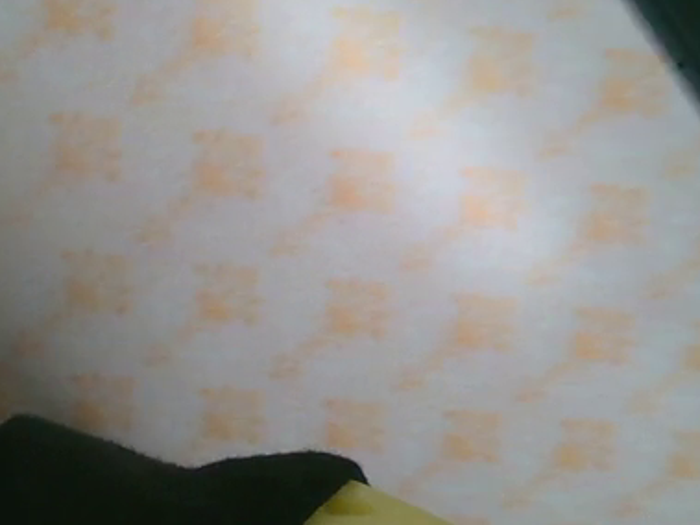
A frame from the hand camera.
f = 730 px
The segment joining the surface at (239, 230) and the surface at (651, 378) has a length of 0.341 m.
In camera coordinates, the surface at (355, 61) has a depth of 0.483 m.
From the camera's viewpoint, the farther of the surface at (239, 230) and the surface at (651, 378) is the surface at (651, 378).
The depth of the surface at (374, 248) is 0.522 m.
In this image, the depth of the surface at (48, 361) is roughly 0.503 m.
